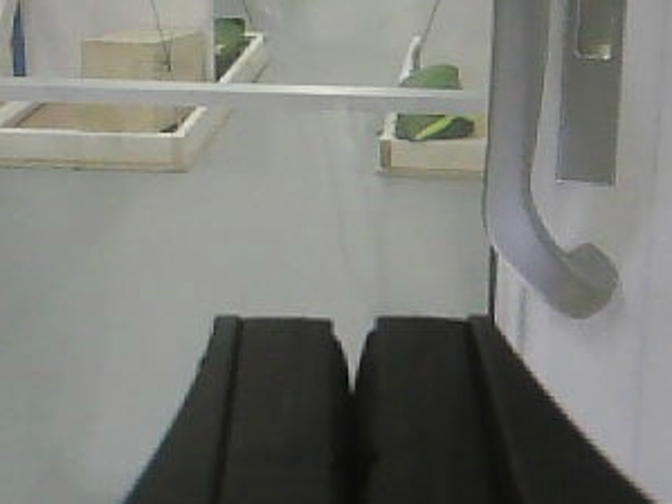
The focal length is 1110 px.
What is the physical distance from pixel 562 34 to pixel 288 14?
0.456ft

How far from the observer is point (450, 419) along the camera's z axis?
9.8 cm

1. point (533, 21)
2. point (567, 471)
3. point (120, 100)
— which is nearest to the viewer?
point (567, 471)

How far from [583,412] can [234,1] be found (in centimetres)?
27.6

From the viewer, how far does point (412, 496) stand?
0.296ft

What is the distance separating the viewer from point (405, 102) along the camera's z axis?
566 millimetres

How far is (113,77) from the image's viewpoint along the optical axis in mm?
579

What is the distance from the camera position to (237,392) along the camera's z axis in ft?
0.33

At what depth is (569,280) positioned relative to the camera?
1.722 feet

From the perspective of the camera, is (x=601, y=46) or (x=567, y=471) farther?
(x=601, y=46)

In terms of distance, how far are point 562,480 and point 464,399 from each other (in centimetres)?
1.4

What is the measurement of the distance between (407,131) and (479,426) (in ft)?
1.61

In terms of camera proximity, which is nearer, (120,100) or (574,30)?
(574,30)

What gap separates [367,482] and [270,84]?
1.601ft

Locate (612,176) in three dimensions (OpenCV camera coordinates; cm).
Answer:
(13.0, -3.5, 52.3)

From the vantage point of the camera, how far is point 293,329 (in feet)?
0.36

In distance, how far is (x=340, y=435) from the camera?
0.316 ft

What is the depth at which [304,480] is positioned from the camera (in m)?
0.09

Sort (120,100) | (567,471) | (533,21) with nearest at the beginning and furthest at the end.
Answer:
(567,471) → (533,21) → (120,100)

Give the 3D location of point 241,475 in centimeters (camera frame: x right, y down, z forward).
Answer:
(-0.7, 1.7, 9.1)

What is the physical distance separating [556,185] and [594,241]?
1.25 inches

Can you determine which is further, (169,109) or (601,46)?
(169,109)

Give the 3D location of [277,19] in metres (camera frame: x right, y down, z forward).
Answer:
(-0.030, -0.117, 0.553)
